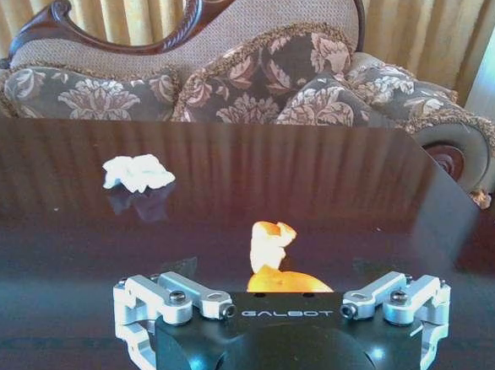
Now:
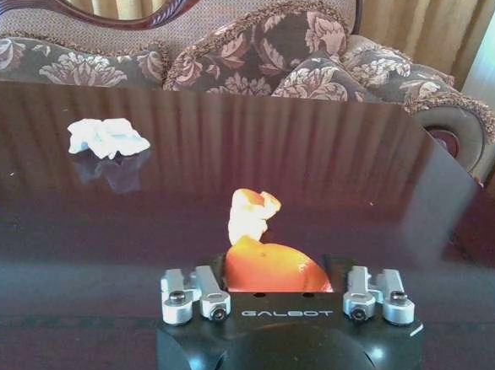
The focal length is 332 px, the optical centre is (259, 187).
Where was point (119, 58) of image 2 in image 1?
[132, 82]
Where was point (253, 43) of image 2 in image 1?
[261, 64]
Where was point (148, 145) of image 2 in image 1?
[173, 178]
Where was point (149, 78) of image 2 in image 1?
[161, 101]
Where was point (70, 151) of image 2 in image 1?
[105, 186]
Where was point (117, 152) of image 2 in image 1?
[147, 186]
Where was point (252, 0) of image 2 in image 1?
[259, 23]
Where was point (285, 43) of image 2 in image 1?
[291, 63]
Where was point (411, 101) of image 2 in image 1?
[416, 119]
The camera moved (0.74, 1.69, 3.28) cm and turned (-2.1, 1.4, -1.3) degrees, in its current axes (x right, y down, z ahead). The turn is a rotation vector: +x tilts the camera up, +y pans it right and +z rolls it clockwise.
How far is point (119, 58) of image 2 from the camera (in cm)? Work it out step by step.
In image 1: (132, 82)
Lens distortion: small
Corrected for the turn = (132, 82) rotated by (2.1, -1.4, 1.3) degrees = (124, 64)
Parallax in y = 64 - 58 = 6 px, too small to triangulate
Depth ~ 134.7 cm
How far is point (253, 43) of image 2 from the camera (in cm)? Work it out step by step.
In image 1: (261, 64)
Lens distortion: small
Corrected for the turn = (261, 64) rotated by (2.1, -1.4, 1.3) degrees = (256, 50)
Parallax in y = 50 - 43 = 7 px, too small to triangulate
Depth ~ 127.5 cm
